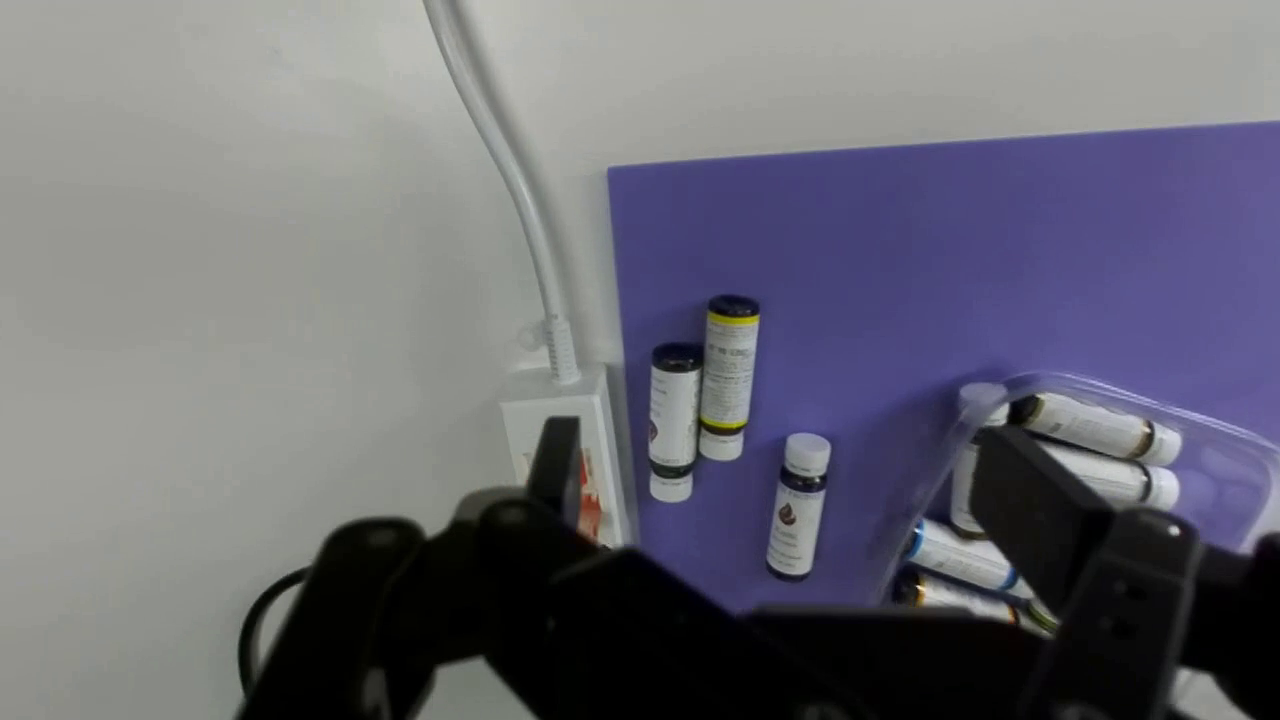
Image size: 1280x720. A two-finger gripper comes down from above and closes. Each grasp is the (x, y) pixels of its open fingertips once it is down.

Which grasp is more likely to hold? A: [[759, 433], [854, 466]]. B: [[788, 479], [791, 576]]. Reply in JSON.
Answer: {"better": "A", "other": "finger_hits_object"}

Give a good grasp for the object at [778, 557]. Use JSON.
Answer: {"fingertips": [[751, 496], [836, 504]]}

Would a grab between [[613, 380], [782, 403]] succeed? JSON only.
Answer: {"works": false, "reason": "blocked"}

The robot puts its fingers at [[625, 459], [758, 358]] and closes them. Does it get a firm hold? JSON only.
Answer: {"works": false, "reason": "blocked"}

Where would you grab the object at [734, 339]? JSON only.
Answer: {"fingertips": [[665, 331], [712, 483]]}

